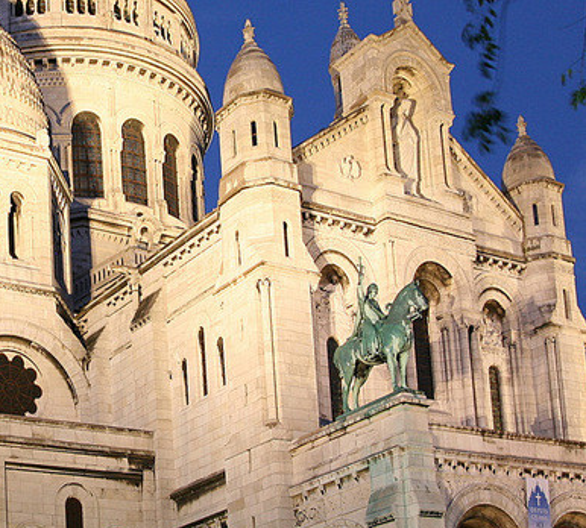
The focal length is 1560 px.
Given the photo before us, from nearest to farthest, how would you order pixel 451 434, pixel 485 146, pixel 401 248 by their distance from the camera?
pixel 485 146 → pixel 451 434 → pixel 401 248

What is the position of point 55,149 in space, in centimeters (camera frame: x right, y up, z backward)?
(-989, 476, -6421)

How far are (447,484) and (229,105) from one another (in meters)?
14.0

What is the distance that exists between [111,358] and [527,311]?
1454 cm

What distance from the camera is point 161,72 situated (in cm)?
6798

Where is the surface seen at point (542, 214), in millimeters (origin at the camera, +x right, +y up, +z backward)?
(8799, 1758, -55572)

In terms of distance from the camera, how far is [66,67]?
65906 millimetres

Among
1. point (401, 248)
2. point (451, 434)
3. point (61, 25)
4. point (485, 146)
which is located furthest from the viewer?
point (61, 25)

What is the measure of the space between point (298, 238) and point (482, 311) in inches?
365

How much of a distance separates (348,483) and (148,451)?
989 cm

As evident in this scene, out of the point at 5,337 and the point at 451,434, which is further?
the point at 5,337

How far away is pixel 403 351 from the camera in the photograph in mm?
42022

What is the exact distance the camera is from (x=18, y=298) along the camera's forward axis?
174 feet

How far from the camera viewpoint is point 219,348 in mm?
48350

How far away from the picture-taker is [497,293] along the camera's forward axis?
5416 centimetres

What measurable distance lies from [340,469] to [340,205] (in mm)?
10202

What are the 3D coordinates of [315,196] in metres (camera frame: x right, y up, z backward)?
(0.69, 2.12, -48.88)

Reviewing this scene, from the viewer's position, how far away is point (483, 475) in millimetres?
43103

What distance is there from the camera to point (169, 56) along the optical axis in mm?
68831

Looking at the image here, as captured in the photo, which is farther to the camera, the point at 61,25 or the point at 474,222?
the point at 61,25

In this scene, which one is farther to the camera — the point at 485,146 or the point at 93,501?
the point at 93,501

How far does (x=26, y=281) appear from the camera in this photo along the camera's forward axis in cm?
5344

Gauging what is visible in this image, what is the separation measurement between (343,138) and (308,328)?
7451 millimetres
